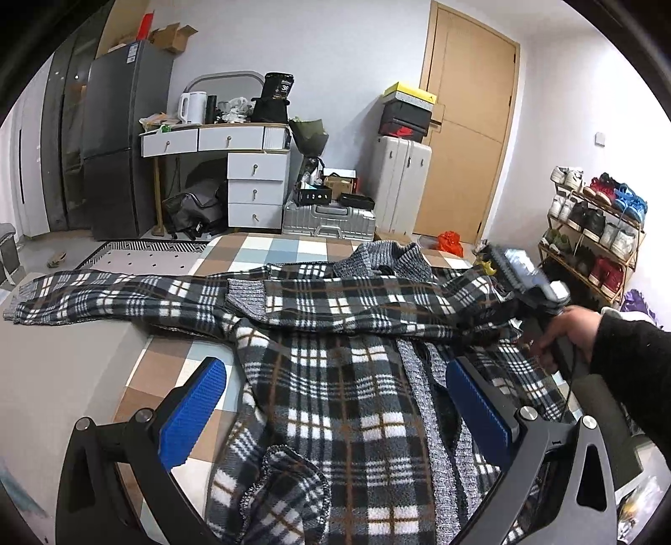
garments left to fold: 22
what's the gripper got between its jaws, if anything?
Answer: it doesn't seem to be gripping anything, the jaws are just over the plaid garment.
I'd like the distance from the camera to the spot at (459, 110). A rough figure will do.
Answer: Roughly 145 centimetres.
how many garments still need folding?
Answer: 22 garments
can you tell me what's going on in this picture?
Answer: a black, white and brown plaid garment is spread out on a checked surface in a room with a desk, a shoe rack and a wooden door, while a hand holds a dark device at the right.
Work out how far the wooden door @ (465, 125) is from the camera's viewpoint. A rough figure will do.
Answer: Roughly 152 centimetres.
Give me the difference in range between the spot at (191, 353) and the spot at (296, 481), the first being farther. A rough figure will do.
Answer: Roughly 11 centimetres.
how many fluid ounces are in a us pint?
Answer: there are 16 fluid ounces in a us pint.
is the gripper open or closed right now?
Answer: it's open, with its two jaws spread well apart.
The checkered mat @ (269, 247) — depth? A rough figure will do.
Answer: Roughly 53 centimetres.
